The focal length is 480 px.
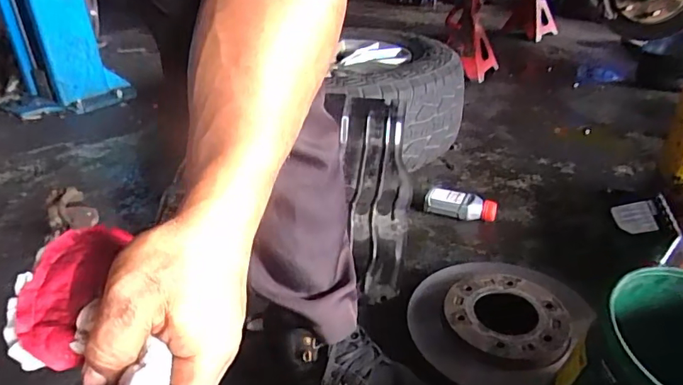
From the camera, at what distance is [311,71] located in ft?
1.13

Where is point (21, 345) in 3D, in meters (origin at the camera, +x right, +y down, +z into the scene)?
(-0.179, 0.085, 0.265)

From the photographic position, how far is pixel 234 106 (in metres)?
0.31

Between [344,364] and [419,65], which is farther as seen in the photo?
[419,65]

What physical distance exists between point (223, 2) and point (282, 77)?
0.218ft

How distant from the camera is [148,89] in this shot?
251.9 cm

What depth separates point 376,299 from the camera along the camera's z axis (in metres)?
0.80

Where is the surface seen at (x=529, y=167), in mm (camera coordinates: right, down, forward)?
(514, -69, 1312)

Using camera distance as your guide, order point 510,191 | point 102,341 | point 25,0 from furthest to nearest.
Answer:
1. point 25,0
2. point 510,191
3. point 102,341

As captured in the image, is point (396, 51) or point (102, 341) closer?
point (102, 341)

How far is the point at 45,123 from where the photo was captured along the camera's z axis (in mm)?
1740

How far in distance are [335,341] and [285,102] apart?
336mm

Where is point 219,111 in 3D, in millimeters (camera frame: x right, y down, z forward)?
(-79, -52, 310)

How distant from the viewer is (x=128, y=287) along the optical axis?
24.0cm

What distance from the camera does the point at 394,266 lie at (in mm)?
847

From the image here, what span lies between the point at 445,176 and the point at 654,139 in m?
0.64

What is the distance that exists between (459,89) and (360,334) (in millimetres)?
868

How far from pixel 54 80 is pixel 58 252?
1.71 metres

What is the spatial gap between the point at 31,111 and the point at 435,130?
147.5cm

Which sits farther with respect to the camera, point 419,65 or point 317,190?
point 419,65

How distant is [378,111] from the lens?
41.26 inches

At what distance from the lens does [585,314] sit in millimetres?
724

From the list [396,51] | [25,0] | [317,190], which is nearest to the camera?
[317,190]
